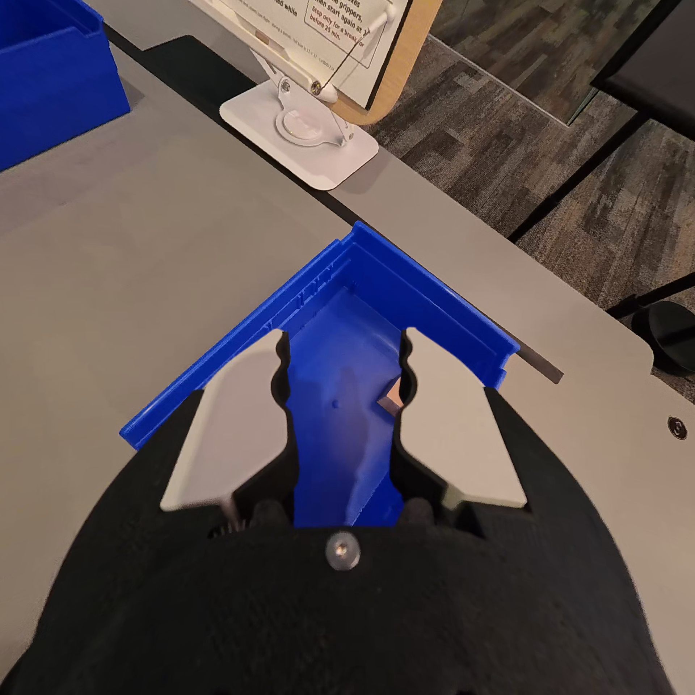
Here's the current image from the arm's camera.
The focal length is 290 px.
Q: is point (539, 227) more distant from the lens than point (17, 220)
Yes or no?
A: Yes.
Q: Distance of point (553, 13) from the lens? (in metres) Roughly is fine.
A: 2.7 m.
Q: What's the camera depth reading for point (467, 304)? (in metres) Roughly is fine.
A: 0.3 m.
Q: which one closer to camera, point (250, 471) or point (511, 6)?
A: Point (250, 471).
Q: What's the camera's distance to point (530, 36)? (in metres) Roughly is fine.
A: 2.4 m.
